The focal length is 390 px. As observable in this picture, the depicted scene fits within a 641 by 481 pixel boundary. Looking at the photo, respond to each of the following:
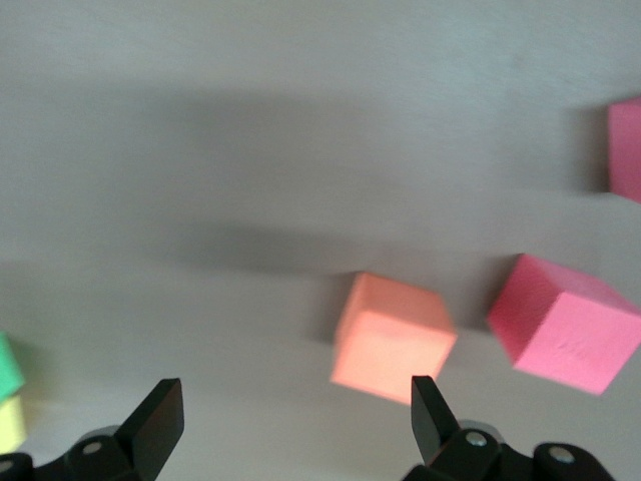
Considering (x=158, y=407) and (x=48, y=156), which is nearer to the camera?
(x=158, y=407)

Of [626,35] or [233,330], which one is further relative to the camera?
[233,330]

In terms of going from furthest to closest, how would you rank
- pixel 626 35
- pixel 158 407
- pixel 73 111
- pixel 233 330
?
pixel 233 330 → pixel 73 111 → pixel 626 35 → pixel 158 407

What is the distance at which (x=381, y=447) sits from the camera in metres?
0.361

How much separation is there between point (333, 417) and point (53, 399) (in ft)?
0.893

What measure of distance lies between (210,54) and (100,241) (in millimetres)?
169

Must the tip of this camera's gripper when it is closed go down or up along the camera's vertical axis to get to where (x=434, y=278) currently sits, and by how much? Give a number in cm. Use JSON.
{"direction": "up", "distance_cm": 3.2}

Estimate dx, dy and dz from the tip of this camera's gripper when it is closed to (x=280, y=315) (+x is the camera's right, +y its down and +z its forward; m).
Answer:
(-0.024, 0.000, 0.153)

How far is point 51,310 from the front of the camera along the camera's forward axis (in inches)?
13.17

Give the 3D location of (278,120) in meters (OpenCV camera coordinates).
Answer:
(-0.030, -0.082, 0.261)

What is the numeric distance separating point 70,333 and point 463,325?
0.339 metres

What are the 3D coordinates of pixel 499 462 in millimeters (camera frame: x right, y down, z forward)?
(45, 56, 97)

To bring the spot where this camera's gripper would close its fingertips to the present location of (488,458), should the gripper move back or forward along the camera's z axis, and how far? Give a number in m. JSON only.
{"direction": "back", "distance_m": 0.068}

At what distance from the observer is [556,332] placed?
243mm

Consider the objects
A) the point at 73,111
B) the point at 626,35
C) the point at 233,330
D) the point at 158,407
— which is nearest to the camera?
the point at 158,407

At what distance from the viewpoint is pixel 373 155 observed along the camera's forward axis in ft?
0.868

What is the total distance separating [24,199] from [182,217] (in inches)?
4.99

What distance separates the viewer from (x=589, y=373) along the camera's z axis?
0.252m

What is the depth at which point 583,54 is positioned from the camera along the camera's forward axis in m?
0.233

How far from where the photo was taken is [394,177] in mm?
269

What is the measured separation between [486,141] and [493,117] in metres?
0.015

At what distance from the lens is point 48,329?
34.2 centimetres

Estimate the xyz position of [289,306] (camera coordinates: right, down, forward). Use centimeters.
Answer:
(-2.7, 5.2, 31.3)

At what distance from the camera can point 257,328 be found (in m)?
0.323

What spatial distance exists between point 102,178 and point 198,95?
0.326 ft

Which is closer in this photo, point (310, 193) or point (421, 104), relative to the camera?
point (421, 104)

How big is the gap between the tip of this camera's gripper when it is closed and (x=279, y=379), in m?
0.190
